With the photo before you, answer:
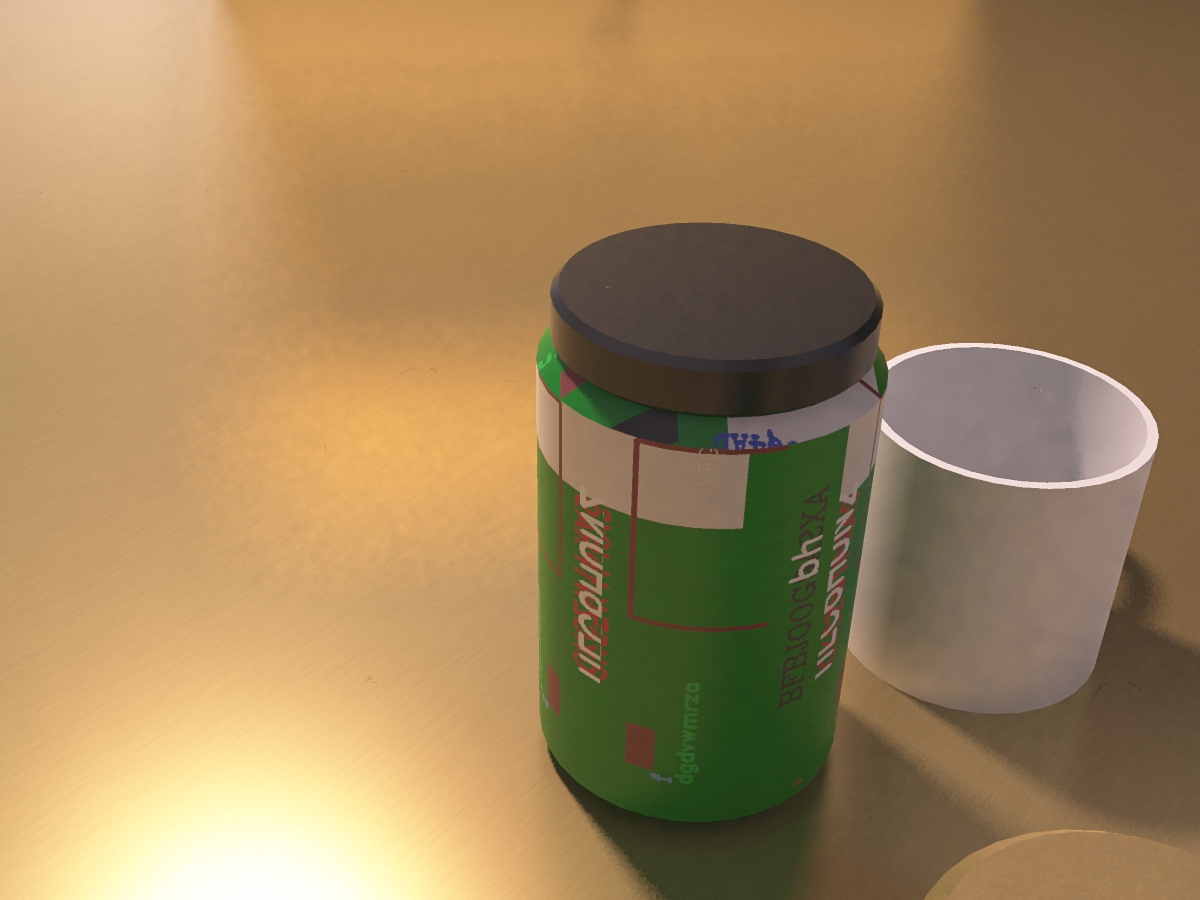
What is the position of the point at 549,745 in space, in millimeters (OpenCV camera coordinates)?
(-15, 86, 390)

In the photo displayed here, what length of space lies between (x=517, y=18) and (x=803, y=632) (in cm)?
85.5

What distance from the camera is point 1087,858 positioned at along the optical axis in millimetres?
228

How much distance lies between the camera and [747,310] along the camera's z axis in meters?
0.318

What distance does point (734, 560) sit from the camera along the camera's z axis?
321mm

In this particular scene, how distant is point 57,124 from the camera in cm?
85.6

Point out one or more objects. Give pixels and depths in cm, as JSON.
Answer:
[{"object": "mug", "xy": [992, 549], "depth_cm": 38.3}]

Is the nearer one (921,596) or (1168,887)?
(1168,887)

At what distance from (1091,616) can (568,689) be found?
163 millimetres

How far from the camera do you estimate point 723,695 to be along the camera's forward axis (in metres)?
0.344

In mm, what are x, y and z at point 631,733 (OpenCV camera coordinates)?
(8, 75, 356)

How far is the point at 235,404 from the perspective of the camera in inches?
22.25

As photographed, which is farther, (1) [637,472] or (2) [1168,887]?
(1) [637,472]

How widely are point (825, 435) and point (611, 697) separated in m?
0.095

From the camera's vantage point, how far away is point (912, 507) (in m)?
0.391

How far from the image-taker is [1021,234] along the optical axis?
73.3 centimetres

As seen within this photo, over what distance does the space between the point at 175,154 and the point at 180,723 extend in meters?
0.503

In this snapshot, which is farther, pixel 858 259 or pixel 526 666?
pixel 858 259
